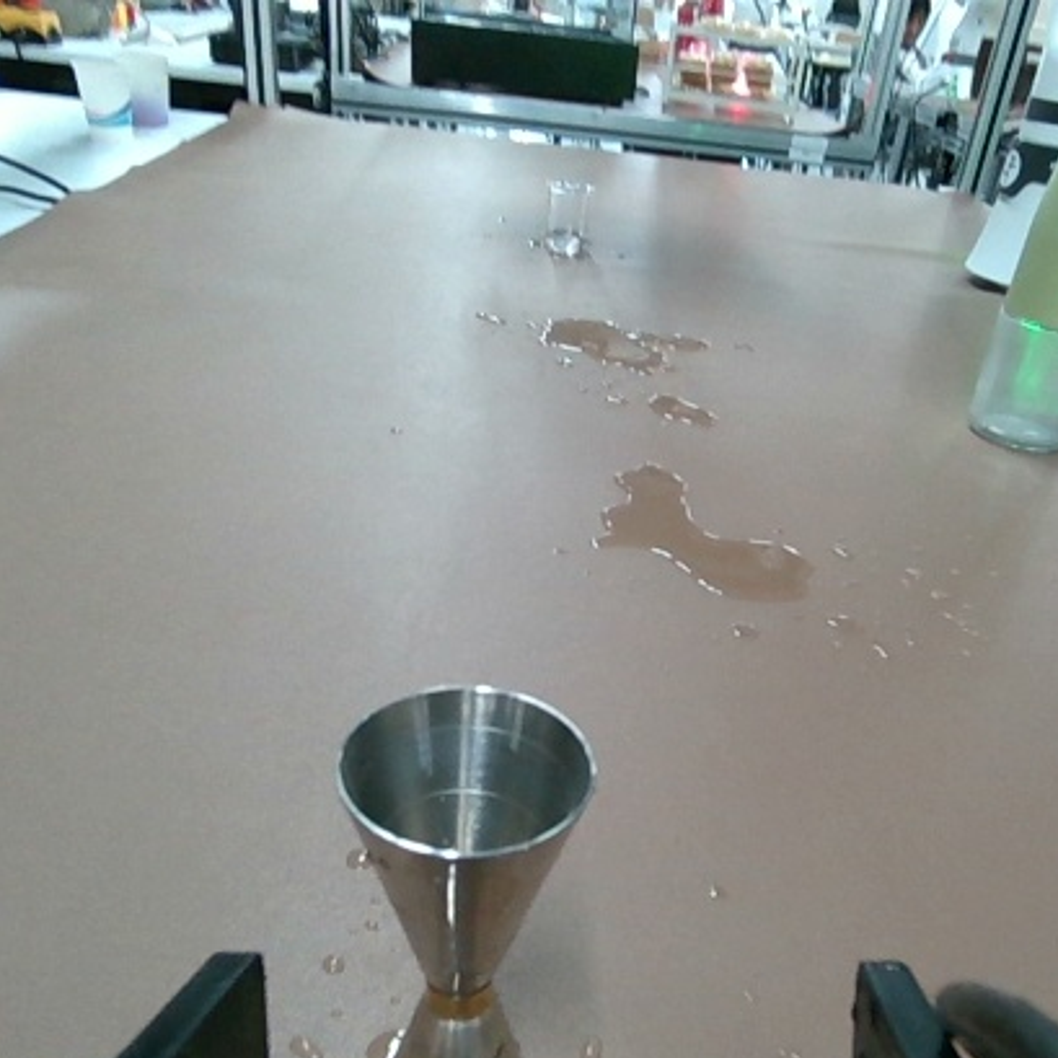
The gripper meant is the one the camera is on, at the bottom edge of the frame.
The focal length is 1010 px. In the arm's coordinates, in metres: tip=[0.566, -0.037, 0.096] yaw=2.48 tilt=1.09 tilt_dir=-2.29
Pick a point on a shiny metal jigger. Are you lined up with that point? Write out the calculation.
Shiny metal jigger: pixel (461, 919)
Going straight down, the gripper lands: below the image
Gap right in the image ≈ -0.018 m
Gap up in the image ≈ 0.021 m
Image right, in the arm's axes = (cos(yaw), sin(yaw)) = (cos(2.48), sin(2.48)) = (-0.789, 0.614)
Image up, in the arm's axes = (-sin(yaw), cos(yaw)) = (-0.614, -0.789)
Move = gap right · image right + gap up · image up = -0.018 · (-0.789, 0.614) + 0.021 · (-0.614, -0.789) = (0.001, -0.028) m
Goal = tip + move = (0.566, -0.037) + (0.001, -0.028) = (0.567, -0.065) m
Distance to move = √(0.001² + (-0.028)²) = 0.028 m
Lined up (within 0.02 m)? 0.028 ≥ 0.02, so no
